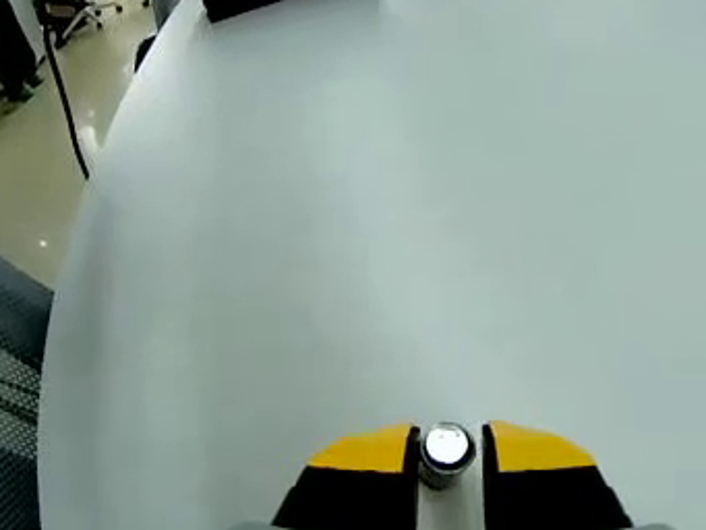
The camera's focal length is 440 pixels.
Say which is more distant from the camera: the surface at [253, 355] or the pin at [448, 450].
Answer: the surface at [253, 355]
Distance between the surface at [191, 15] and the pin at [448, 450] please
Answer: 570 mm
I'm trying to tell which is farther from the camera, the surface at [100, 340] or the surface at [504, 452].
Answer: the surface at [100, 340]
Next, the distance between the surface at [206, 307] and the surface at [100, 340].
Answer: 69 mm
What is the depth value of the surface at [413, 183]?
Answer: 247 mm
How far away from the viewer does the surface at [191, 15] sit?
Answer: 475 mm
